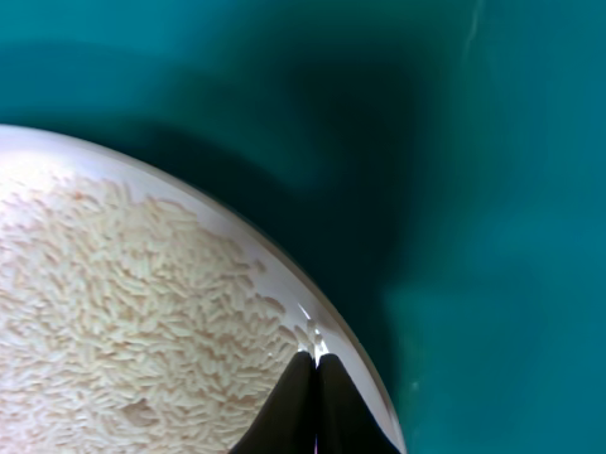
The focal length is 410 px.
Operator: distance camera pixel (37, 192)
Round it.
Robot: around 0.11 metres
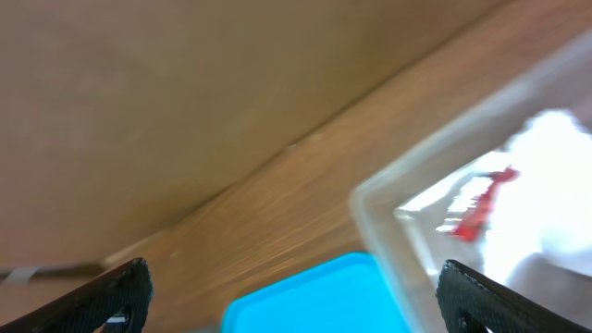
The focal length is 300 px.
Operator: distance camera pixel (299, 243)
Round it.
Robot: around 0.46 metres
